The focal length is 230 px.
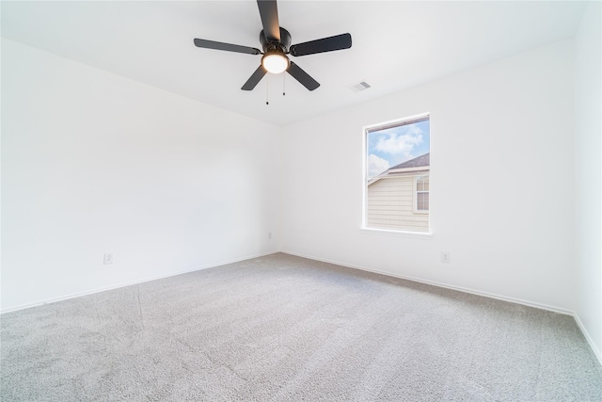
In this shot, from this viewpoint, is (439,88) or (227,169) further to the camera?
(227,169)

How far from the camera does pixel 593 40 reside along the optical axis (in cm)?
176

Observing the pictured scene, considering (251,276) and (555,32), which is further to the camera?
(251,276)

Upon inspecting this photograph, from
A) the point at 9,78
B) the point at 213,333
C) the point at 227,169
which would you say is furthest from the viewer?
the point at 227,169

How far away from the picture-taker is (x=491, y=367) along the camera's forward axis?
1497mm

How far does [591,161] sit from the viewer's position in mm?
1791

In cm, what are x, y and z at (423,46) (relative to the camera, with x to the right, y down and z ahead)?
(121, -152, 231)

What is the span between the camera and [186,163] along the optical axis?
3482 mm

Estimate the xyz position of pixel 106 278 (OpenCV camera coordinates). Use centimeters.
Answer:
(-229, 91, 277)

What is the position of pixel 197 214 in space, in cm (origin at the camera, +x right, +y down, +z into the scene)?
(-159, 20, 360)

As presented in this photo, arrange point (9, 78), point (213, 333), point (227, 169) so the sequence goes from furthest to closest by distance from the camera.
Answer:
point (227, 169) > point (9, 78) > point (213, 333)

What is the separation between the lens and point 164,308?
233cm

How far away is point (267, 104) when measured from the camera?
3.71 metres

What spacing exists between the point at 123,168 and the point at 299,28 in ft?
8.53

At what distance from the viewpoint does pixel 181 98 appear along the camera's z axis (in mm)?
3404

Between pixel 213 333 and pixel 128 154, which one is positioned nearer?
pixel 213 333

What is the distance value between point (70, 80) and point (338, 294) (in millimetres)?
3788

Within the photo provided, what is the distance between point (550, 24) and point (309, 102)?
2558 mm

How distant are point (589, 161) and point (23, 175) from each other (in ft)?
16.4

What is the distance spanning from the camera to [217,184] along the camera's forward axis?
3.86 metres

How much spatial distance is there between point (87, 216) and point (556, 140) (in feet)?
16.2

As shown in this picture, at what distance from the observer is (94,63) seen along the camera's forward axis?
8.62 feet

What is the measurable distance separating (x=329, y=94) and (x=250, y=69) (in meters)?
1.18
